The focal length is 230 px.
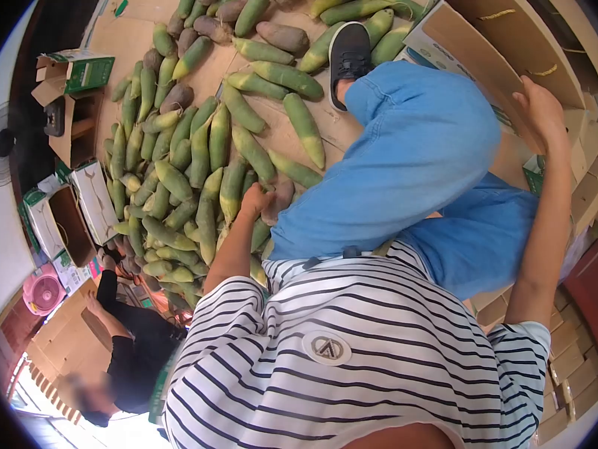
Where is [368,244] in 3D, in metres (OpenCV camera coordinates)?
(0.092, 0.027, 0.295)

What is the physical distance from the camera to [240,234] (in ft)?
1.416

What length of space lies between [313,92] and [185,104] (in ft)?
1.385

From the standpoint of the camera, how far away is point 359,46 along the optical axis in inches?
15.48

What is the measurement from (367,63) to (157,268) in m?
0.900

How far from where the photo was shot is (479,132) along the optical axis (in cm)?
13.4

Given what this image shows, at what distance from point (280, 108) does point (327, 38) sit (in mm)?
241

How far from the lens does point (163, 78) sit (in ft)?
1.762

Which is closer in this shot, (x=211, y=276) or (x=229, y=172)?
(x=211, y=276)

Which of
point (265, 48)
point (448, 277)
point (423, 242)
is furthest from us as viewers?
point (265, 48)

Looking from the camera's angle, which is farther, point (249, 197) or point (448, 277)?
point (249, 197)

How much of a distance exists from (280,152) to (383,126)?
0.482m

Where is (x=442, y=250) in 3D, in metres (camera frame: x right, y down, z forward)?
(0.251, 0.047, 0.348)

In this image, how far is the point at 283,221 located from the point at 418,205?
229 millimetres

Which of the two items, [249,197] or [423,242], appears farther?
[249,197]

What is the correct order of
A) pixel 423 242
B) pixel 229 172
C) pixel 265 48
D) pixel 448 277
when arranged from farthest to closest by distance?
pixel 229 172, pixel 265 48, pixel 423 242, pixel 448 277

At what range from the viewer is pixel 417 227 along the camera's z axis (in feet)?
1.347

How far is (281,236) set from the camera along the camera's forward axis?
1.267ft

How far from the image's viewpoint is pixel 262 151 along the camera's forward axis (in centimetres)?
63.4

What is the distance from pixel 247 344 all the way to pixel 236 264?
231 millimetres

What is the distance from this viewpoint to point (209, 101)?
57.8 cm

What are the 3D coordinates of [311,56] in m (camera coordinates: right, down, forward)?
(0.026, -0.425, 0.471)

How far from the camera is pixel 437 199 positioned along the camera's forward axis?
0.190 m
